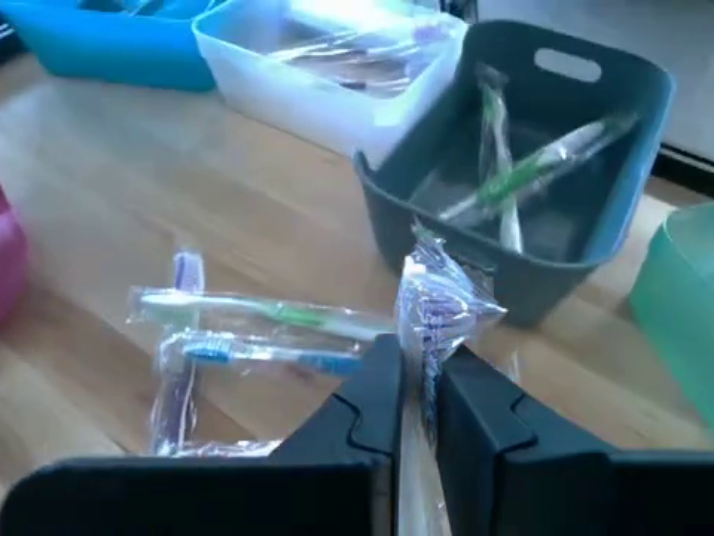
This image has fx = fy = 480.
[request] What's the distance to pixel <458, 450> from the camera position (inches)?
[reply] 2.9
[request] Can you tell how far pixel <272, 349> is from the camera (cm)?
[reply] 27.2
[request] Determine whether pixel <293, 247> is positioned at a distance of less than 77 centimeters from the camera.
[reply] yes
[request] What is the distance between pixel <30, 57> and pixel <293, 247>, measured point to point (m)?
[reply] 0.361
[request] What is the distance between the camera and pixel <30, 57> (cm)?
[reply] 47.0
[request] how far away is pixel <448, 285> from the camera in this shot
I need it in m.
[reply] 0.102
